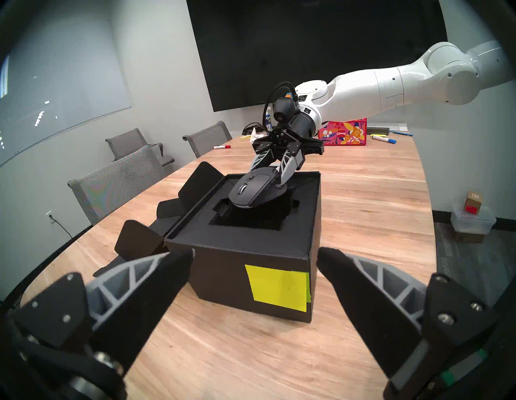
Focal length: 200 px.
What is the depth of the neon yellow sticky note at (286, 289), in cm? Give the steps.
True size ≈ 8.0 cm
Edges: (250, 285), (309, 292)
Size in the image = √((309 - 250)² + (292 - 285)²) = 59 px
Distance from the camera = focal length × true size / size in the image = 200 × 8.0 / 59 = 27.1 cm
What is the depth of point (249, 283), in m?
0.27
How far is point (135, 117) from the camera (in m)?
2.35
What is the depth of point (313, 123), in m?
0.39
